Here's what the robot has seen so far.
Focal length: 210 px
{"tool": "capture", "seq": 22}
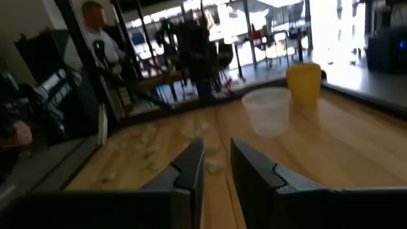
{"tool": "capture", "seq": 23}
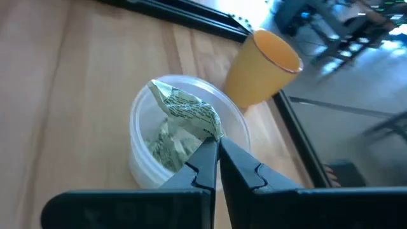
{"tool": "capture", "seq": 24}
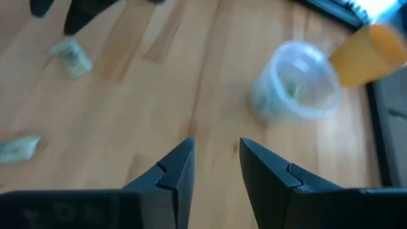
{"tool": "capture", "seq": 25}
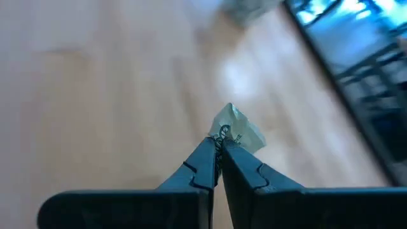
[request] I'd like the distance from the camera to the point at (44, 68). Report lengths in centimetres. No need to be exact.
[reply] It's about 17 cm away.
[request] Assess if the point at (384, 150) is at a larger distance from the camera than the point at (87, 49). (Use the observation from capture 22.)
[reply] no
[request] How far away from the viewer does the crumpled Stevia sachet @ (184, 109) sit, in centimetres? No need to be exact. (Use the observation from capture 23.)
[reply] 12 cm, roughly.
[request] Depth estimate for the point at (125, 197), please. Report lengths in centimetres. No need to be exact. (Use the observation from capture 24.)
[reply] Around 3 cm.
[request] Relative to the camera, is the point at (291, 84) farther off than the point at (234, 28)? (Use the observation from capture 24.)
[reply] no
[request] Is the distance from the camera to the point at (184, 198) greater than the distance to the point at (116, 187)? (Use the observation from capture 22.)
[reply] no
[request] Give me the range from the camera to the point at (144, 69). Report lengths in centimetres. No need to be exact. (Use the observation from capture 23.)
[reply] Close to 30 cm.
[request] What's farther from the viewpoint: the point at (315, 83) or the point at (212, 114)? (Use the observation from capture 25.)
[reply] The point at (315, 83), by depth.
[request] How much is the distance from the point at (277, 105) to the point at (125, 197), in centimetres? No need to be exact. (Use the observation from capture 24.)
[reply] Around 26 cm, point to point.
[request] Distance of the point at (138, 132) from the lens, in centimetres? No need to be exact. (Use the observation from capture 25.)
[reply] It's roughly 19 cm from the lens.
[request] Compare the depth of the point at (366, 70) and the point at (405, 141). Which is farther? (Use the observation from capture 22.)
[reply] I think the point at (366, 70).
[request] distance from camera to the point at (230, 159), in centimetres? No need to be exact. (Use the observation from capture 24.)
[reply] That's 28 cm.
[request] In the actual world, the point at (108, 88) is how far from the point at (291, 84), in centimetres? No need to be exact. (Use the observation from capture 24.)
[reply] About 25 cm, straight-line.
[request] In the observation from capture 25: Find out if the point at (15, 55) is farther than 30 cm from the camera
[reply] no
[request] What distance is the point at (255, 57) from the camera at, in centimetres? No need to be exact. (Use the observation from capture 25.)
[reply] Maybe 36 cm.
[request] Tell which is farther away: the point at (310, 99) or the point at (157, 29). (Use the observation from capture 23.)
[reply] I'd go with the point at (310, 99).
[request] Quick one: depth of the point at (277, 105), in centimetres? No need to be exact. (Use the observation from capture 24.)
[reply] The depth is 27 cm.
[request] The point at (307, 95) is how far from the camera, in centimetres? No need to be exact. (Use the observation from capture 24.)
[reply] 30 cm from the camera.
